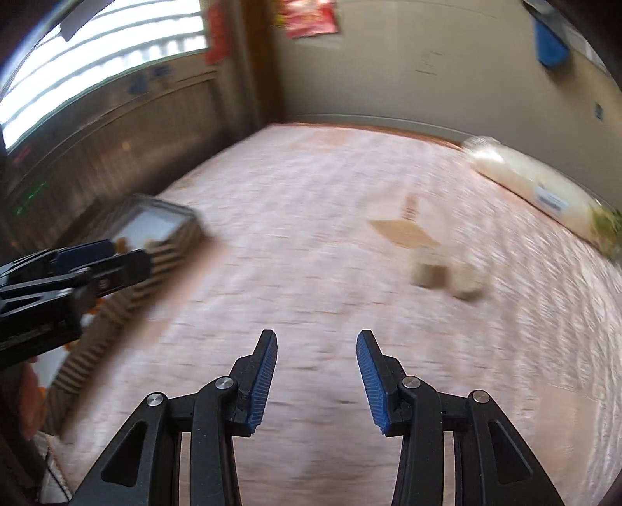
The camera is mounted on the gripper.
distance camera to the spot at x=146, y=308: 19.4 cm.
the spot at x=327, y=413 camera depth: 12.8 cm.
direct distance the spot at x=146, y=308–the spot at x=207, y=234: 10.7 cm.
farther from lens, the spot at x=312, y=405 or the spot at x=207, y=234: The spot at x=207, y=234.
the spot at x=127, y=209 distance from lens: 31.2 cm.
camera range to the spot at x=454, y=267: 16.8 cm.
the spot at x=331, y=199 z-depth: 27.1 cm.
